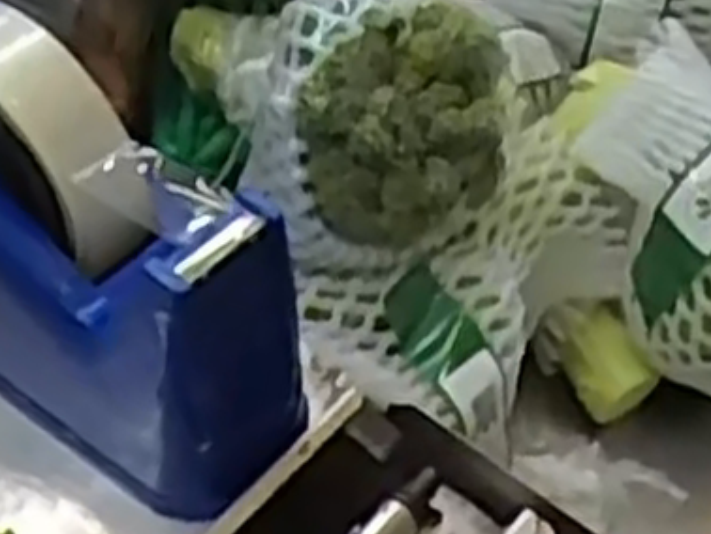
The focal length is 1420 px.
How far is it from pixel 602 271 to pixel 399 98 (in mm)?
141

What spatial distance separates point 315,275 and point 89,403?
4.01 inches

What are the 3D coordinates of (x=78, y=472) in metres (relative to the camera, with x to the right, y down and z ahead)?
(-0.089, 0.065, 0.458)

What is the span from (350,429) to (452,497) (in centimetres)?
4.5

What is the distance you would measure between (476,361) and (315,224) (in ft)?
0.25

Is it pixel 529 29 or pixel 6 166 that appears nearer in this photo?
pixel 6 166

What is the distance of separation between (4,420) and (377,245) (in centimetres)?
14.6

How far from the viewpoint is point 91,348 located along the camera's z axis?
16.86 inches

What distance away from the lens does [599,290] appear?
581 mm

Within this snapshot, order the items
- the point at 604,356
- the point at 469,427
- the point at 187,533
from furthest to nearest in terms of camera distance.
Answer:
the point at 604,356, the point at 469,427, the point at 187,533

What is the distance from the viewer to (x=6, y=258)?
0.42 metres

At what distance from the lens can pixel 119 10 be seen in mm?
652

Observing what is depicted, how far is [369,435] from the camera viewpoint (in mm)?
452

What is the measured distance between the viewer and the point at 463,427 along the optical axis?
1.647 feet

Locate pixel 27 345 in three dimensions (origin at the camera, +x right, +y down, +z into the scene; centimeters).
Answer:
(-10.3, 2.4, 44.9)

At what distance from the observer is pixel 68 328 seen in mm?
427

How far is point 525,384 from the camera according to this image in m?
0.61

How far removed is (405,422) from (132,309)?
10.1 cm

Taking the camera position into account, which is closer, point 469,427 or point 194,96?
point 469,427

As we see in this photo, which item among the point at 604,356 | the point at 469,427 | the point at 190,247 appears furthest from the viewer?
the point at 604,356

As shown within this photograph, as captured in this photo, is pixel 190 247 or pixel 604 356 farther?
pixel 604 356

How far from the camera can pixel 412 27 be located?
49.7 cm

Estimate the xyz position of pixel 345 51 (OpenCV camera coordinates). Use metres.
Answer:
(-0.004, -0.073, 0.477)
